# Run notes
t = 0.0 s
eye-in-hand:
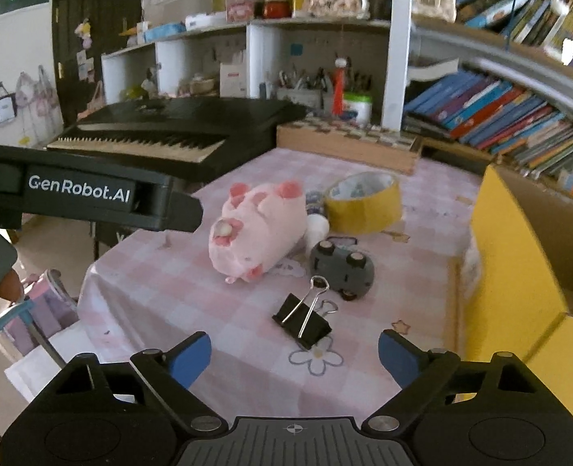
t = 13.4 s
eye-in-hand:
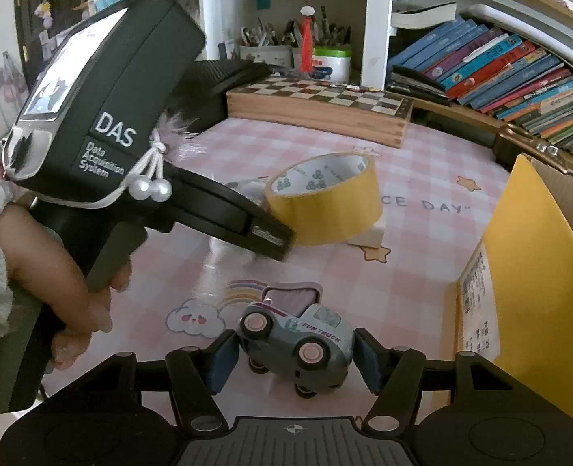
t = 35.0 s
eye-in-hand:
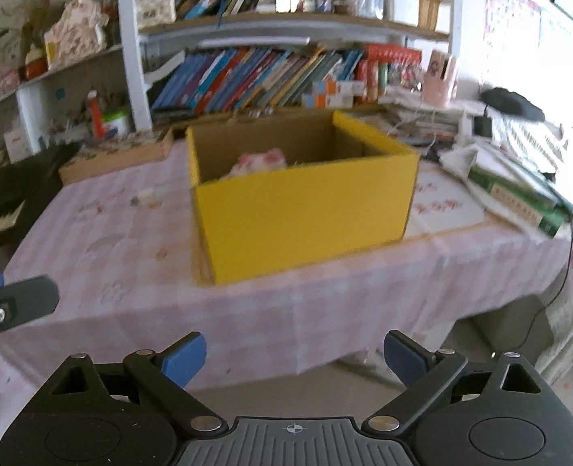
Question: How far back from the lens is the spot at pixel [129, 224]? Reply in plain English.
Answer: Roughly 42.3 centimetres from the viewpoint.

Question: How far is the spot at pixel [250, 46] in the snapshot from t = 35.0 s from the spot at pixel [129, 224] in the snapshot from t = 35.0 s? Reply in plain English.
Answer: The distance is about 61.8 centimetres.

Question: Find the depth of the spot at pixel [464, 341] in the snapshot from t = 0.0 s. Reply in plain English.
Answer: It's roughly 21.0 centimetres from the lens.

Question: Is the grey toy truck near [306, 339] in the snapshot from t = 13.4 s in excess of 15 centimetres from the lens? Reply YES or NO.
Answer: NO

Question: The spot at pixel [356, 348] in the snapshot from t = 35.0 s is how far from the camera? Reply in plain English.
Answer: Looks like 41.3 centimetres.

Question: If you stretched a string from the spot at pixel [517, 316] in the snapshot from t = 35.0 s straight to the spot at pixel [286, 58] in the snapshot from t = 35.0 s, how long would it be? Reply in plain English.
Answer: 109.8 centimetres or so.

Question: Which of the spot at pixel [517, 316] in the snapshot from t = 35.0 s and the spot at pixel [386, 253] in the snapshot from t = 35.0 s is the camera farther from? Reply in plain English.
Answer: That's the spot at pixel [517, 316] in the snapshot from t = 35.0 s.

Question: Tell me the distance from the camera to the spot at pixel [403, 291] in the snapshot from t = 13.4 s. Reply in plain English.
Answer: Its depth is about 20.9 centimetres.

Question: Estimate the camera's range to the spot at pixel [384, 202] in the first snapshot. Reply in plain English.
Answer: Looks like 31.6 centimetres.

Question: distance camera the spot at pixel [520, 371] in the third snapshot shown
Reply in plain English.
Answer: Close to 6.2 centimetres.

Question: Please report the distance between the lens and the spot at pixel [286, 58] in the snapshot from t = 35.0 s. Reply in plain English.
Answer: 77.6 centimetres or so.

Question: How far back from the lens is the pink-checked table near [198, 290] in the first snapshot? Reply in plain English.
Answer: Roughly 27.0 centimetres from the viewpoint.

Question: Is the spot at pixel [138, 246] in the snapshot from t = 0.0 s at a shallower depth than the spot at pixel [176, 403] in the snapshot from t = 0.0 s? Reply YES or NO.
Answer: NO

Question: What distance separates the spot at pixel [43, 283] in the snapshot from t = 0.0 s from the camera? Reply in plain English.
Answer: The depth is 66.9 centimetres.

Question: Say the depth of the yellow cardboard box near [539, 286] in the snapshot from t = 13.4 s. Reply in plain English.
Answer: Depth: 9.8 centimetres.

